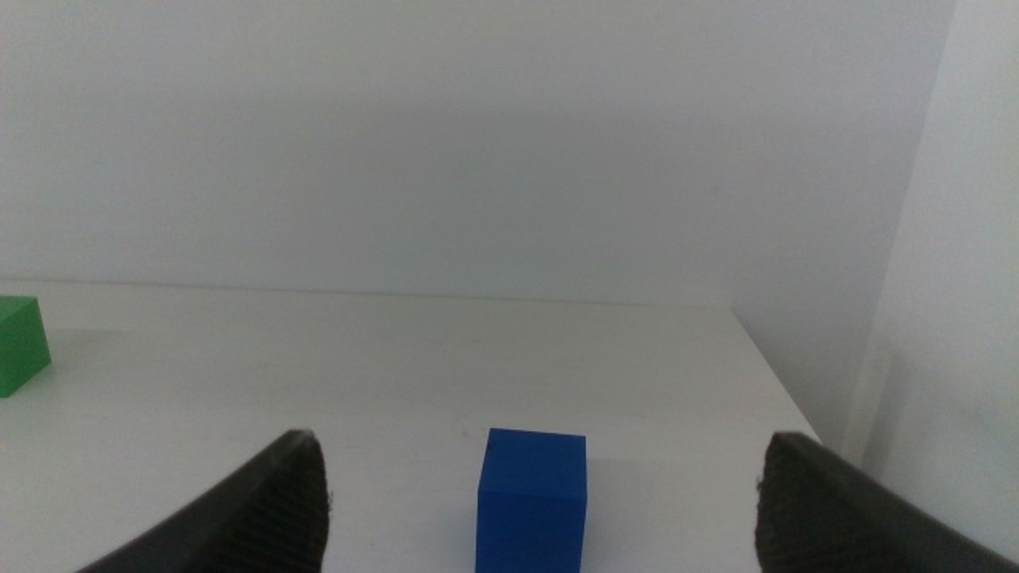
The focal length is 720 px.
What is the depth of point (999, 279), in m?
0.50
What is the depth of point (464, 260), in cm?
65.2
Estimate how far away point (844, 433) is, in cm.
71.4
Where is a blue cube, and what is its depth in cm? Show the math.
Pixel: (534, 494)
Edge pixels: (478, 500), (587, 504)
Apparent size = √((587 − 478)² + (504 − 500)²) = 109 px
Physical size ≈ 4.9 cm
Distance = focal length × physical size ÷ apparent size = 720 × 4.9 ÷ 109 = 32.4 cm
